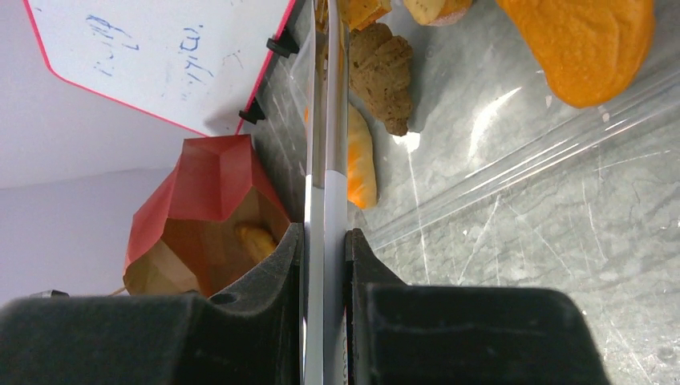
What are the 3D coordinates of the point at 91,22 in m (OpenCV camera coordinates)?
(-0.331, -0.219, 0.448)

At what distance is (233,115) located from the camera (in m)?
0.577

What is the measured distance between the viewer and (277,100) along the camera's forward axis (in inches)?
20.43

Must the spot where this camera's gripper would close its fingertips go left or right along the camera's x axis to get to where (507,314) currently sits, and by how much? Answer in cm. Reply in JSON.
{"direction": "right", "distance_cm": 2.1}

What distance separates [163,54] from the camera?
0.480m

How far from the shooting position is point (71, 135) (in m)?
0.695

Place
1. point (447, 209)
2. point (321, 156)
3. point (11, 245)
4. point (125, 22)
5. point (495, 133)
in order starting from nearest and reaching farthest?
point (321, 156) → point (495, 133) → point (447, 209) → point (125, 22) → point (11, 245)

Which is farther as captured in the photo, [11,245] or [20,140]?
[11,245]

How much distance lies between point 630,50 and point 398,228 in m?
0.233

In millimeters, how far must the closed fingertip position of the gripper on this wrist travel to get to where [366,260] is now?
49

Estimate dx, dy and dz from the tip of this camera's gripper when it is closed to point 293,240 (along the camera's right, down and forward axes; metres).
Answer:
(-0.013, -0.001, -0.027)

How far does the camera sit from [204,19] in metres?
0.422

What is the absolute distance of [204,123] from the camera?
607mm

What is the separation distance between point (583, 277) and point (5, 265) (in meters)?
0.985

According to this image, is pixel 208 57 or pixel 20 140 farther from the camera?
pixel 20 140

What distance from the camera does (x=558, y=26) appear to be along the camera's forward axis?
0.563ft

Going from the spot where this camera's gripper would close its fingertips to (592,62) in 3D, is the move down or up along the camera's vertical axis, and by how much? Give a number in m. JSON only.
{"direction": "up", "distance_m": 0.080}

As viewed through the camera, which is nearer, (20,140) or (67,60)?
(67,60)

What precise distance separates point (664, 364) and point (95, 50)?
679mm

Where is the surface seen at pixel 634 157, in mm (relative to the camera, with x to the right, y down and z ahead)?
(156, -18, 186)

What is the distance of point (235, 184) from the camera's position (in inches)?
18.41

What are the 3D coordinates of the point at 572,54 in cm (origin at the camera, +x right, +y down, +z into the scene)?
(11.2, -6.7, 17.0)

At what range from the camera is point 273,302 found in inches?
2.70

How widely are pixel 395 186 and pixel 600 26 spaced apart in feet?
0.686

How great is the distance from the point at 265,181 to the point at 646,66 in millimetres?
421

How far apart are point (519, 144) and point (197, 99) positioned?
488 mm

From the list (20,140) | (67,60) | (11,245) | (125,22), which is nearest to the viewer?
(125,22)
